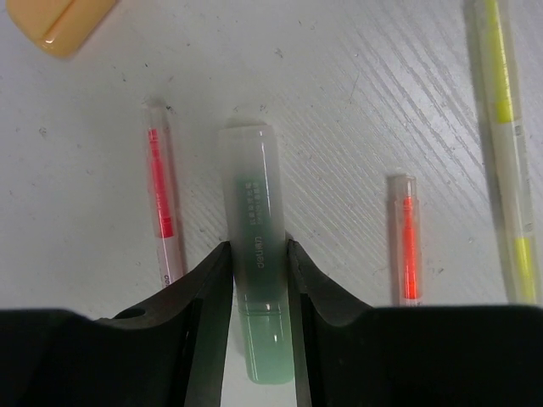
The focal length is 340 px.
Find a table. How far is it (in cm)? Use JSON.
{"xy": [356, 85], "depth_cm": 12.6}
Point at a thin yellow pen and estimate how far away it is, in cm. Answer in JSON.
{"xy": [504, 145], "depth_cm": 12.9}
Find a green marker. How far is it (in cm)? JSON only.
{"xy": [254, 212], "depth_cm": 13.0}
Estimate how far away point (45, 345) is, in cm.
3.2
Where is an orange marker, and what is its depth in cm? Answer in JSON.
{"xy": [64, 21], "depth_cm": 11.7}
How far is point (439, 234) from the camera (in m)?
0.14
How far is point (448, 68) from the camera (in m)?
0.12
